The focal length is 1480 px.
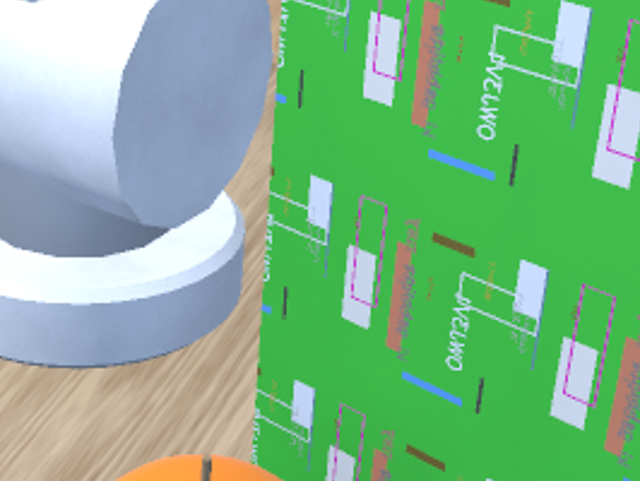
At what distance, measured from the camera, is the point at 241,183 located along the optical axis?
0.716 meters

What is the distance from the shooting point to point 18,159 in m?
0.541

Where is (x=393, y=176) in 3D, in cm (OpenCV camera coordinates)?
(1.9, -1.7, 39.9)

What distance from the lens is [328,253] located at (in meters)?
0.423

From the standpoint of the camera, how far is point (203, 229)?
0.594 meters

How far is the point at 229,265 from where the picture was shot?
0.583 metres

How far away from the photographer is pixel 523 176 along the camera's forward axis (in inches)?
14.67

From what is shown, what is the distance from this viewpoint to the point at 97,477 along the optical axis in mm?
500

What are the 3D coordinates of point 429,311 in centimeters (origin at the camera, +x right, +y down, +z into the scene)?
(2.9, 1.9, 40.6)

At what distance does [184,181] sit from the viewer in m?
0.555

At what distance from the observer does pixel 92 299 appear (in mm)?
543
